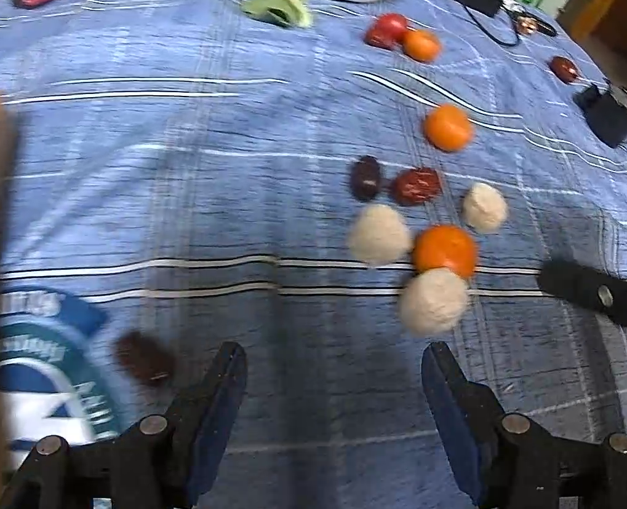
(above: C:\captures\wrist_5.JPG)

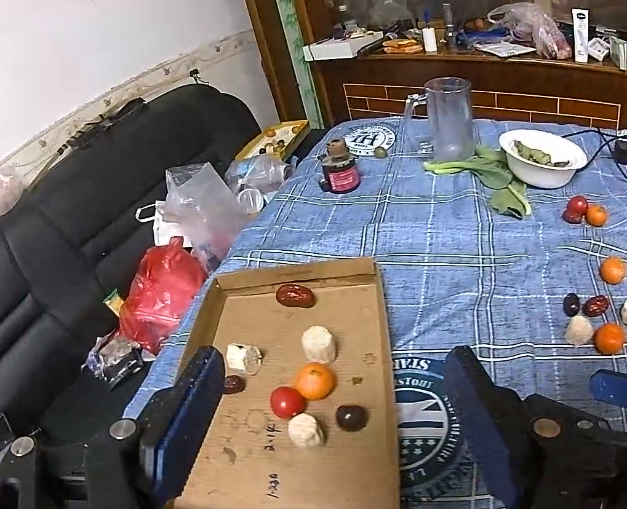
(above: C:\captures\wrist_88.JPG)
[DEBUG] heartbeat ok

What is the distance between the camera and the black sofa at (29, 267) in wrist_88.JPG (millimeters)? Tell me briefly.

The camera is 870 millimetres from the black sofa at (29, 267) in wrist_88.JPG.

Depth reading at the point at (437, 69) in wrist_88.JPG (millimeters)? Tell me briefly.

Close to 1027 millimetres.

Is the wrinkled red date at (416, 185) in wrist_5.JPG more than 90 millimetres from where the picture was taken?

yep

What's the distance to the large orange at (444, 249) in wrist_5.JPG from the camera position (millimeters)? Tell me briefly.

About 176 millimetres from the camera.

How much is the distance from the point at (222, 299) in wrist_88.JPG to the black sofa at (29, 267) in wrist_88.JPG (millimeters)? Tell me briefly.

My estimate is 811 millimetres.

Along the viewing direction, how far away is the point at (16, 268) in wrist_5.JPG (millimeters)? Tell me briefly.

About 149 millimetres.

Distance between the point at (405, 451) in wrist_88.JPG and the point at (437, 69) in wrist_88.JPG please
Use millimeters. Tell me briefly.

roughly 1094 millimetres

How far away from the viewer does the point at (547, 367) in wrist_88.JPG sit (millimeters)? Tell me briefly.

It's 305 millimetres away.

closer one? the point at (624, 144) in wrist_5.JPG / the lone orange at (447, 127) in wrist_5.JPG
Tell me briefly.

The lone orange at (447, 127) in wrist_5.JPG is nearer.

